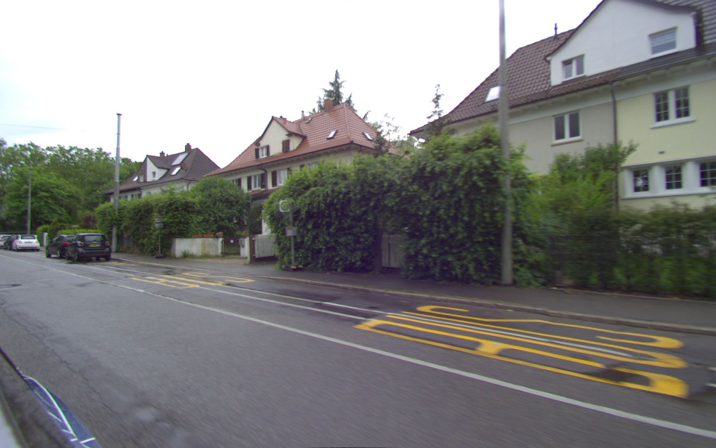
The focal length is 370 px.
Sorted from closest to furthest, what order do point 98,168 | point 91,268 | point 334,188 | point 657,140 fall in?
point 334,188 < point 657,140 < point 91,268 < point 98,168

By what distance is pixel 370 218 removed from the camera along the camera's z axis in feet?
37.1

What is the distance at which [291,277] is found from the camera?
39.3 feet

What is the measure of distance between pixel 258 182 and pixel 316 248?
21936 millimetres

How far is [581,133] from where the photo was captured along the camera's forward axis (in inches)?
636

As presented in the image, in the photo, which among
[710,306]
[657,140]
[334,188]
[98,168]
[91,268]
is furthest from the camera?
[98,168]

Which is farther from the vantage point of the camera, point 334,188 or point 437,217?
point 334,188

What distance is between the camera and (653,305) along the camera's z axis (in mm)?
7164

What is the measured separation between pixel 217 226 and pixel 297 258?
15.6 m

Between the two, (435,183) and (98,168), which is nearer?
(435,183)

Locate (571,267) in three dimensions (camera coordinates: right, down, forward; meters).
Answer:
(5.06, 1.02, 8.62)

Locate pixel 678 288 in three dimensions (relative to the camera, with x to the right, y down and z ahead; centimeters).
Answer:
(669, 132, 764)

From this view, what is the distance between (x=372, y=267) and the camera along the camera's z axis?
40.2ft

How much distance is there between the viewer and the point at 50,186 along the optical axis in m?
53.6

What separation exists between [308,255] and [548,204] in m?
7.89

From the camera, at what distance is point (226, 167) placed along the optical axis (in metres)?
38.0

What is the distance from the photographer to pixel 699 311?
6.15 m

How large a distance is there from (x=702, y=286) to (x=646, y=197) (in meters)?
8.91

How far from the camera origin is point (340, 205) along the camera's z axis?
11.9 meters

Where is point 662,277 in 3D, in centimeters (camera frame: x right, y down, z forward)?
(621, 107, 746)

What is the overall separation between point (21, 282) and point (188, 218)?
391 inches

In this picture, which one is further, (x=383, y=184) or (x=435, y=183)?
(x=383, y=184)

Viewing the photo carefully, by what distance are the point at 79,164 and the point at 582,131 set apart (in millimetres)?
92801
